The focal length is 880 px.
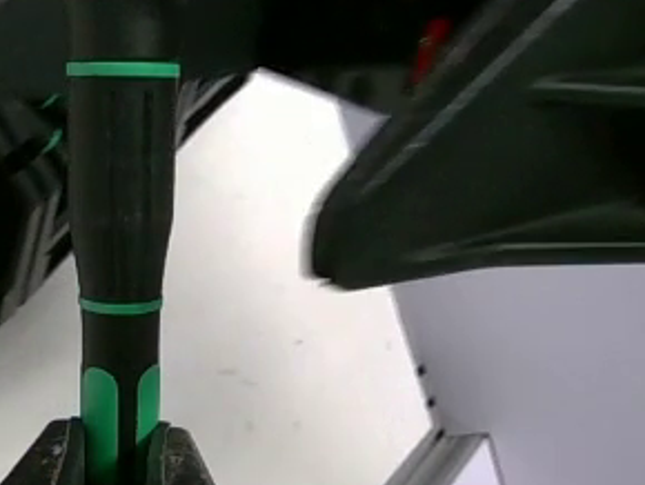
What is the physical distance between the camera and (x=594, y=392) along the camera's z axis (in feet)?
2.450

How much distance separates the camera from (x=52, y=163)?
31.1 centimetres

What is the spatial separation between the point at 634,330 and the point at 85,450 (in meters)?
0.654

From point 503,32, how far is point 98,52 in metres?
0.053

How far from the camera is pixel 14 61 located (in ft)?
0.510

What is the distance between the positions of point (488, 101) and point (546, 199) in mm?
28

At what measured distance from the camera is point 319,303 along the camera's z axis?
610 millimetres

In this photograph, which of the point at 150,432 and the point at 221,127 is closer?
the point at 150,432

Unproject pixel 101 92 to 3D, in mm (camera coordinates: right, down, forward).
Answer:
(-31, -21, 123)

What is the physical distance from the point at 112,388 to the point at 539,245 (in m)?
0.066

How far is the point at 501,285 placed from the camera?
2.457 ft

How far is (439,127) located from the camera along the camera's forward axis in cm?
11.0

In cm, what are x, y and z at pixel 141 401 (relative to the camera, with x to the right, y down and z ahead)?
(-2.8, 2.5, 13.4)

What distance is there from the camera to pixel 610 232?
0.143 m

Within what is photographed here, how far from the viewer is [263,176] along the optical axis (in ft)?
1.911

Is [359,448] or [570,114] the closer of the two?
[570,114]

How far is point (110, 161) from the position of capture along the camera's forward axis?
0.409 feet

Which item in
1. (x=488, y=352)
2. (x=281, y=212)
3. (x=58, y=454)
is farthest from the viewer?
(x=488, y=352)

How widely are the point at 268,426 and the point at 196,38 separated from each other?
14.58 inches

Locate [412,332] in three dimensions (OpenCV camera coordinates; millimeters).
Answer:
(76, 80, 788)

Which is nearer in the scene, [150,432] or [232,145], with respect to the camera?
[150,432]

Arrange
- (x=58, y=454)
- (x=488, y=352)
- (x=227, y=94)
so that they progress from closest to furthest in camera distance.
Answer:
(x=58, y=454), (x=227, y=94), (x=488, y=352)

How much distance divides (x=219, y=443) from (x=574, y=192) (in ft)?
1.225
